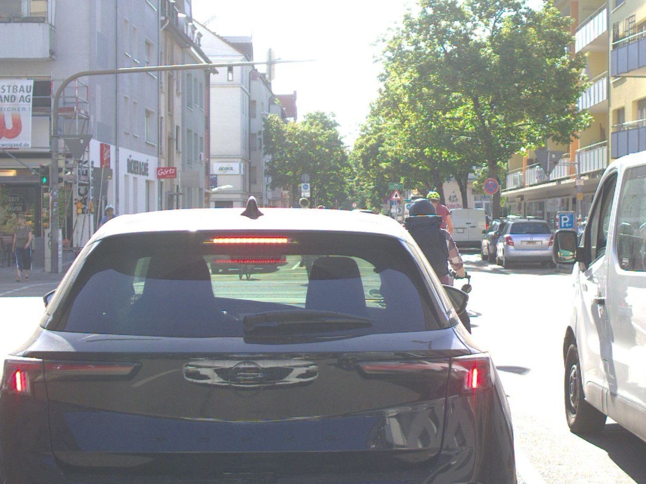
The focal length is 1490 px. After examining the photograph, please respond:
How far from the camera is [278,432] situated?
14.7 ft

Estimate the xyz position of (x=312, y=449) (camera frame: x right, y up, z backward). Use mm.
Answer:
(-31, -621, -4503)

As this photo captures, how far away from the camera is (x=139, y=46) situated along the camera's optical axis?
55111mm

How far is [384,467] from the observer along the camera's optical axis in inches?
180

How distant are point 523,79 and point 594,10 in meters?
17.2

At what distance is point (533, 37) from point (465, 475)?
4917cm

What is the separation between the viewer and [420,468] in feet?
15.5

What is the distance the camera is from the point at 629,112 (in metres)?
58.7

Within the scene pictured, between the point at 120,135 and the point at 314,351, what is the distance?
46030 mm

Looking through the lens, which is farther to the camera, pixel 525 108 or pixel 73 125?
pixel 525 108

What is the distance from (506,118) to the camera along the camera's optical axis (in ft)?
185

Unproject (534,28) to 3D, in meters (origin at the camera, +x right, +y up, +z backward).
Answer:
(7.55, 7.59, -53.04)

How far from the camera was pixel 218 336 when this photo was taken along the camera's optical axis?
468 centimetres

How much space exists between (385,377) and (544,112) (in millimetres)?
49398

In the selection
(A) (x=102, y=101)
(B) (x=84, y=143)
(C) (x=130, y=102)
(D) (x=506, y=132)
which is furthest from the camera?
(D) (x=506, y=132)

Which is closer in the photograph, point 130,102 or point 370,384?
point 370,384

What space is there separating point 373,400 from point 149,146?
2079 inches

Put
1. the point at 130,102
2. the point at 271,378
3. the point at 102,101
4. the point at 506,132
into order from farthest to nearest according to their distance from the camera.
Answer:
the point at 506,132
the point at 130,102
the point at 102,101
the point at 271,378

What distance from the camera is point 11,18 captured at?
45.8 meters

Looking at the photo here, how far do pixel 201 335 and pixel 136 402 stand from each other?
0.29 m

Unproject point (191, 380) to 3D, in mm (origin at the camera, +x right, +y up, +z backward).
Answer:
(-397, -416, -4528)

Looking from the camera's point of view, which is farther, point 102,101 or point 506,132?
point 506,132

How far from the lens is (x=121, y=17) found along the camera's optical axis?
5019 cm
